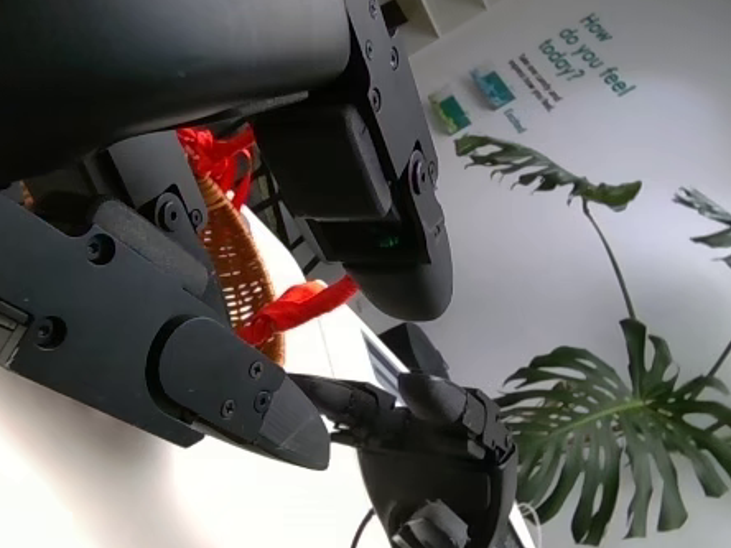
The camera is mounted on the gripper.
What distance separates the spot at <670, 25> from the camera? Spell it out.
three hundred twenty-one centimetres

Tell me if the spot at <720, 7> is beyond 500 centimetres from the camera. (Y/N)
N

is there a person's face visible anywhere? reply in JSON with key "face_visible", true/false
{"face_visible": false}

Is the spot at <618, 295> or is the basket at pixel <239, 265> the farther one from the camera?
the spot at <618, 295>

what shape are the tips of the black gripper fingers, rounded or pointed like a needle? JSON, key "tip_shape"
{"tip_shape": "rounded"}

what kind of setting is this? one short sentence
It's an indoor room with a white work surface and a pale wall that has lettering on it.

